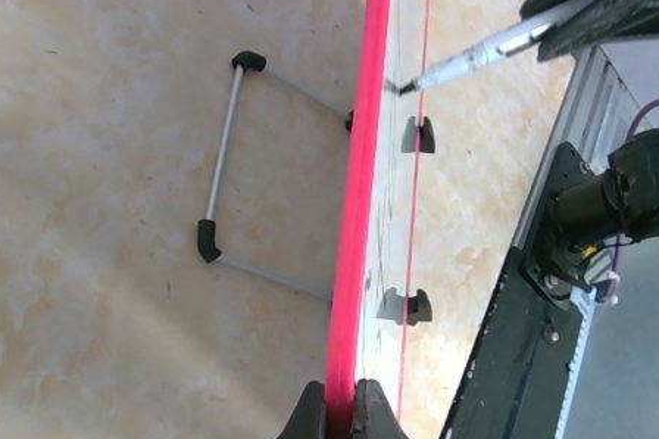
| fingers to the marker forward along the tool axis | 152 mm. |
| side shift to align with the marker | Right: 65 mm. |
